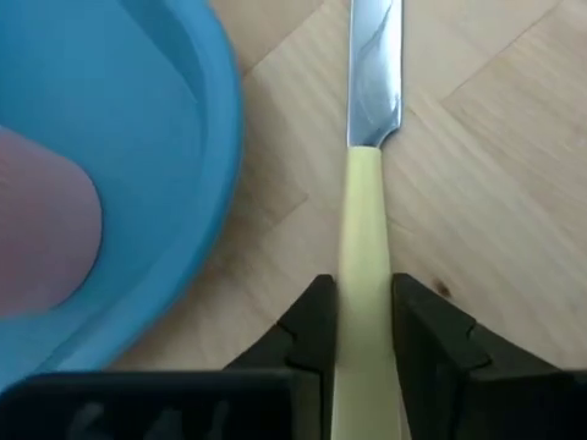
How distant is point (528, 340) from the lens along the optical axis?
0.087 m

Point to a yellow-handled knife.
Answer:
(365,183)

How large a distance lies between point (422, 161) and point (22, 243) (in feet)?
0.335

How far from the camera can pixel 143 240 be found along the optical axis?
0.128 meters

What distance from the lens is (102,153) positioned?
0.447ft

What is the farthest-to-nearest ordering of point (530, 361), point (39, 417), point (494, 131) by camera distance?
1. point (494, 131)
2. point (530, 361)
3. point (39, 417)

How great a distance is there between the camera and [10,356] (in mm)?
132

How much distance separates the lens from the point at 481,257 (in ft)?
0.298

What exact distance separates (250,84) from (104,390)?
10.0cm

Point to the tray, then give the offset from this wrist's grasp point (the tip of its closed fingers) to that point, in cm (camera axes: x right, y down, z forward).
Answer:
(192, 99), offset (-5.0, -5.8, 2.0)

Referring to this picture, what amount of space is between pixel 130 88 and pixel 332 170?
7.6 cm

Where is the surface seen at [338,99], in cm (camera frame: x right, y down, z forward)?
(1.3, -3.4, 11.1)

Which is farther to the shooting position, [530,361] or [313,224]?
[313,224]

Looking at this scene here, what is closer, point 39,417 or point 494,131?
point 39,417

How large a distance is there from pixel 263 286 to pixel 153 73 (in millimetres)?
80

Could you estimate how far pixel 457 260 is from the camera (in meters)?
0.092

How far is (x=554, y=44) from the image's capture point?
0.300 ft

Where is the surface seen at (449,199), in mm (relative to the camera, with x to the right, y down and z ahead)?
(38, -5, 94)

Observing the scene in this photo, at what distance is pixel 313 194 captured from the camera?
4.35 inches
